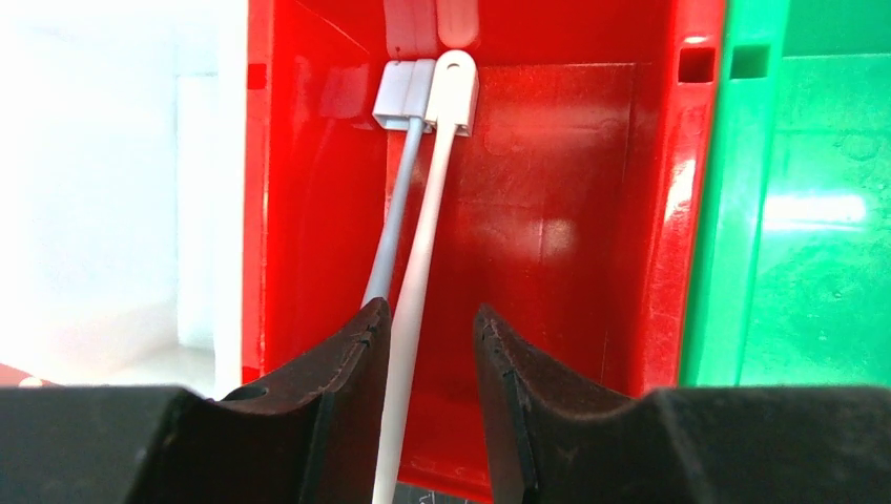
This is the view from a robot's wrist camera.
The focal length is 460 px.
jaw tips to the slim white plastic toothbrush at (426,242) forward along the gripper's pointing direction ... 25 mm
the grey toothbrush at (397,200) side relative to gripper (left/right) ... left
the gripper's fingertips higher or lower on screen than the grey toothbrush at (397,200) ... lower
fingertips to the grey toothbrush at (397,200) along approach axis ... 44 mm
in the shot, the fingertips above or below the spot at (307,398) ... above
